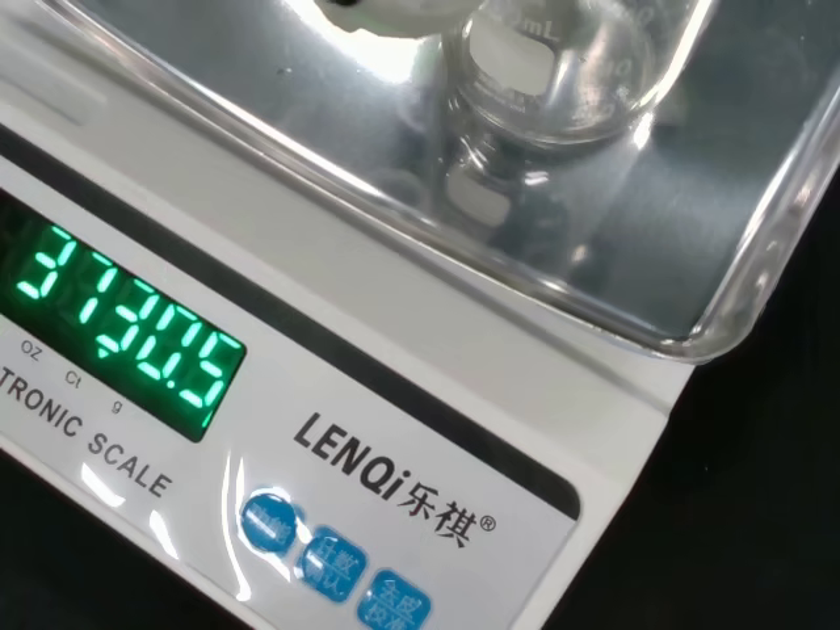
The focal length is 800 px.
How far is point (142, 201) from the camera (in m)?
0.177
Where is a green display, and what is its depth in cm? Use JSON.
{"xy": [100, 315], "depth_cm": 18.2}
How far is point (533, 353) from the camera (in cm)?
16.6
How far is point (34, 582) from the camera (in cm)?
20.9
